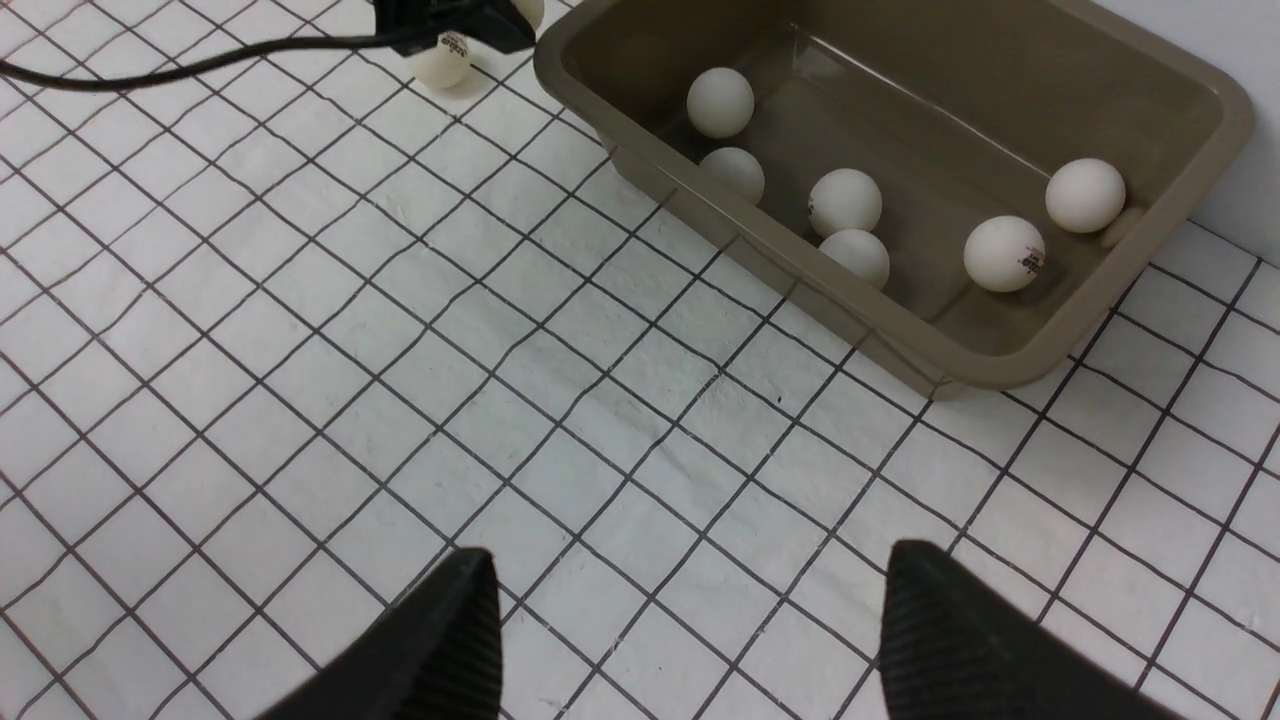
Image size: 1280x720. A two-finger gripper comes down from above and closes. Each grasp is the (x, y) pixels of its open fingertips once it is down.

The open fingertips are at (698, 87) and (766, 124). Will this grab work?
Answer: Yes

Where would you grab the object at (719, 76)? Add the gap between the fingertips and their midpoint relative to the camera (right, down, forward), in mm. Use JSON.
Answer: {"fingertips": [[675, 135], [766, 104]], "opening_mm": 60, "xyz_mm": [37, -155, 550]}

